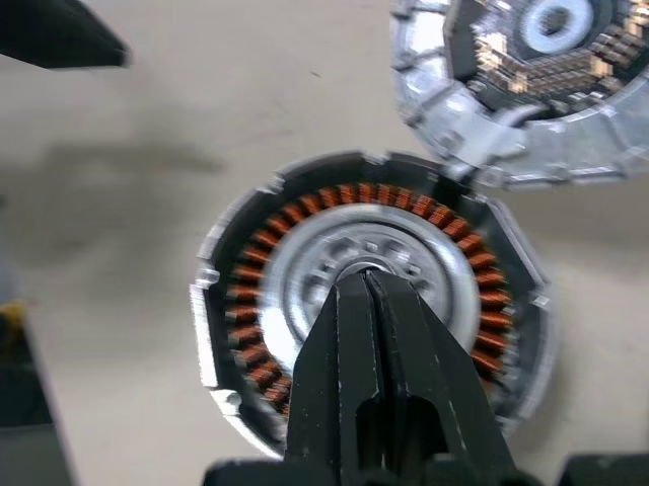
### Determine whether pixel [328, 271] or pixel [378, 387] is closer to the camera.
pixel [378, 387]

### what depth is pixel [101, 392] at
Report lengths in m.
about 0.129m

### Q: distance between pixel [94, 21] and pixel [187, 176] in m?
about 0.062m

### From this vantage point, how far off is pixel [94, 21] in m?
about 0.135m

### depth from camera for pixel [632, 448]
Report lengths in m.
about 0.113m

### At what distance from the camera does pixel [249, 242] appear in m?
about 0.120m

### Camera distance of pixel [187, 176] in m?
about 0.167m

